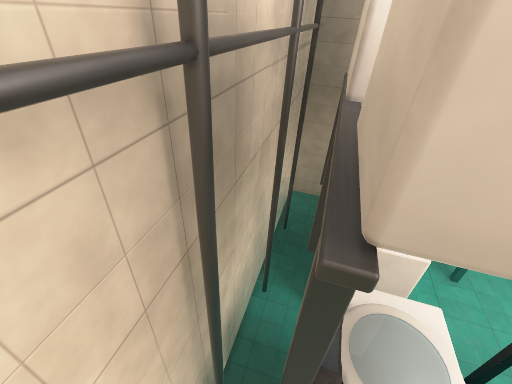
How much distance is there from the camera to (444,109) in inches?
11.47

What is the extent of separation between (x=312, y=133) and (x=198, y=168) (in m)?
2.737

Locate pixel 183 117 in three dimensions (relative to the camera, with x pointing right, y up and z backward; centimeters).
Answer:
(-17.0, 17.4, -59.7)

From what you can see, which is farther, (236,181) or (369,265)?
(236,181)

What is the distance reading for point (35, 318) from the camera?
0.351 m

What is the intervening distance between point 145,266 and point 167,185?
190 millimetres

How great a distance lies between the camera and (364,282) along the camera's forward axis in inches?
16.53

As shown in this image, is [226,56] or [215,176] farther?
[215,176]

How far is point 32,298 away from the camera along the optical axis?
13.41 inches

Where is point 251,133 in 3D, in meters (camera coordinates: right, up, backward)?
(-0.021, 0.267, -1.164)

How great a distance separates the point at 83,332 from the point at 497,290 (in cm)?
327.8

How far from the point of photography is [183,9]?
361 mm

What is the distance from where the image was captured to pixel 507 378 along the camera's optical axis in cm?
178.8

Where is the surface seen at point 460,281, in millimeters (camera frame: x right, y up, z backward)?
(1959, -857, -2444)

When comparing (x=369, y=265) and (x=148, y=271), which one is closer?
(x=369, y=265)

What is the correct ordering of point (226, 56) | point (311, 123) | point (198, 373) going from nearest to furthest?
point (226, 56) < point (198, 373) < point (311, 123)

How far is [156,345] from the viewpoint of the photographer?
28.07 inches

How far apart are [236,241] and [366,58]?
3.482 feet

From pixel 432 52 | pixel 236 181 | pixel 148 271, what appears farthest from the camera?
pixel 236 181

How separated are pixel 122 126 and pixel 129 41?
0.132 metres

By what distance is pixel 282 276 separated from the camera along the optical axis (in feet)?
7.827

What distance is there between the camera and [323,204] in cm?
128.3

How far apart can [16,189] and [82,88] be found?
165mm
